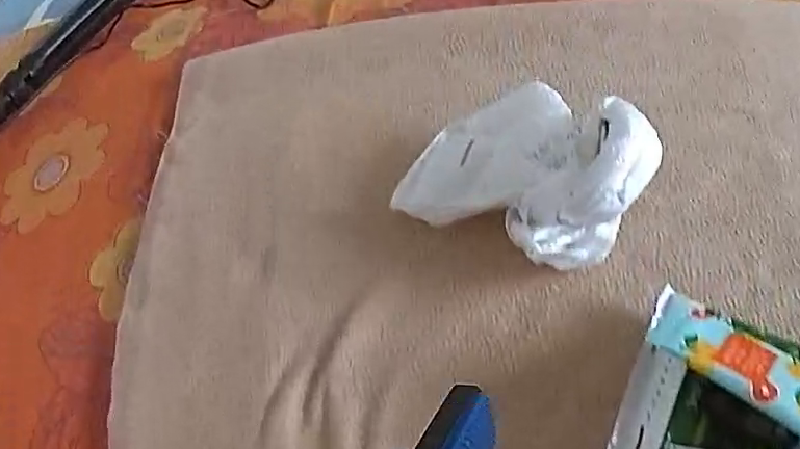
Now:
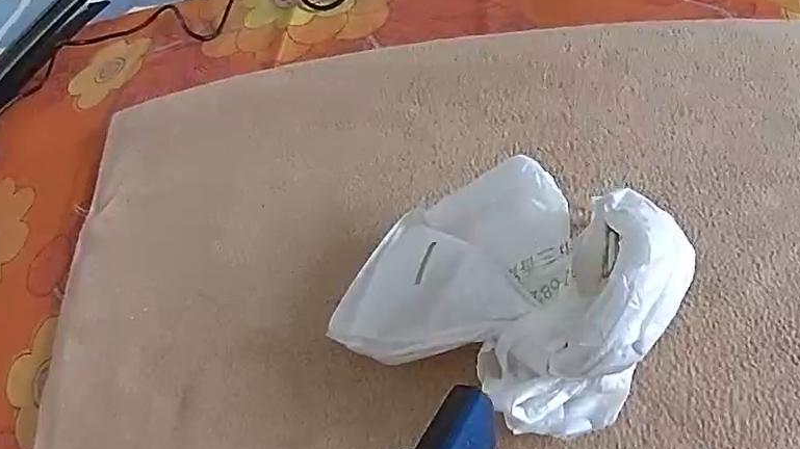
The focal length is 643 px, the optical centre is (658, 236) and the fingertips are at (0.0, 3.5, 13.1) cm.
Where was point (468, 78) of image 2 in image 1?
[489, 35]
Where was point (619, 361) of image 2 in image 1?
[609, 206]
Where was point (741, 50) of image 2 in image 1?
[702, 19]
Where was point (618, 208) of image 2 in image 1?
[608, 106]
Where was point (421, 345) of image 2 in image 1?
[465, 207]
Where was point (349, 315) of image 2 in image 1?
[408, 190]
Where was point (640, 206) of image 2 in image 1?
[624, 105]
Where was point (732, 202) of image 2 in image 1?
[692, 125]
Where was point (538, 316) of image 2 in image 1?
[552, 179]
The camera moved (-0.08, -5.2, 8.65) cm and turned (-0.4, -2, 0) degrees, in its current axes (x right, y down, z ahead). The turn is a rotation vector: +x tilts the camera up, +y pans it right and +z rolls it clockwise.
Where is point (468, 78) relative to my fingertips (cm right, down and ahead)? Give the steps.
Same point in image 1: (489, 35)
Lens distortion: too large to triangulate
Depth by eye ~ 30.1 cm
Right of the camera ~ -9.4 cm
Down from the camera ~ -7.8 cm
From the fingertips = (right, down, depth) - fingertips = (-9.4, -7.8, 30.1) - (0.0, 3.5, 13.1) = (-9.4, -11.3, 17.0) cm
Would the fingertips close on that exact spot? no
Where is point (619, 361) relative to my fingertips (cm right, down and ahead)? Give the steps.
Same point in image 1: (609, 206)
Lens distortion: small
Without the rotation = (609, 206) rotated by (0.4, 2, 0) degrees = (632, 202)
Parallax in y = 202 - 361 = -159 px
Pixels from centre = 202 - 236 = -34 px
Depth = (focal length * move down - pixels from centre * move ahead) / parallax = (643 * (-5.2) - (-34) * 8.65) / (-159) = (-3343.6 - (-294.1)) / (-159) = -3049.5 / (-159) = 19.2 cm
Right of the camera = (x - centre x) * depth / focal length = (619 - 658) * 19.2 / 643 = -1.2 cm
Down from the camera = (y - centre y) * depth / focal length = (361 - 236) * 19.2 / 643 = 3.7 cm
From the fingertips = (right, down, depth) - fingertips = (-1.2, 3.7, 19.2) - (0.0, 3.5, 13.1) = (-1.2, 0.2, 6.1) cm
Would the fingertips close on that exact spot? no
